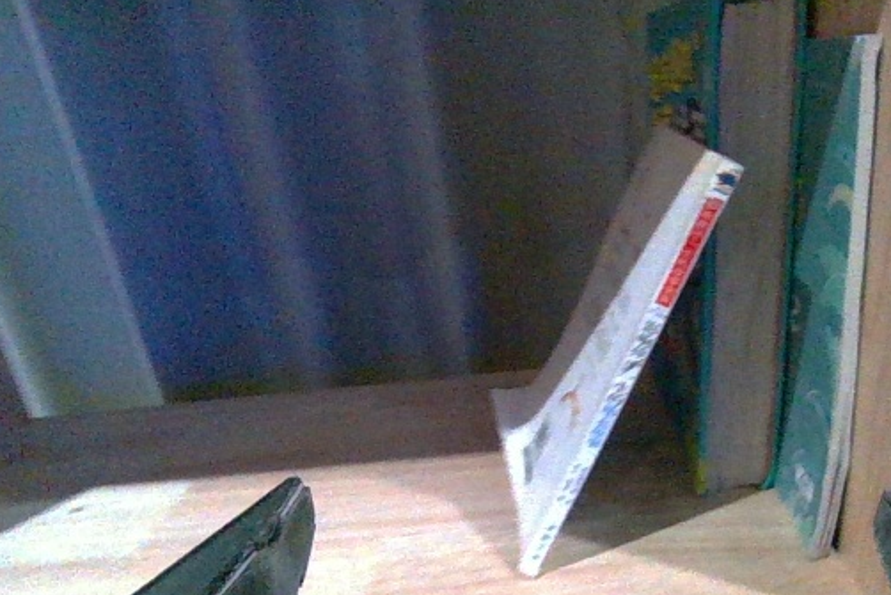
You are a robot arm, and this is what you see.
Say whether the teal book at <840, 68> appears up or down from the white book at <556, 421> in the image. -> up
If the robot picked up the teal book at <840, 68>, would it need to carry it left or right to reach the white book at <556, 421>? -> left
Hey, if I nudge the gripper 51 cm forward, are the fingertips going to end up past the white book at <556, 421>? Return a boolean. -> true
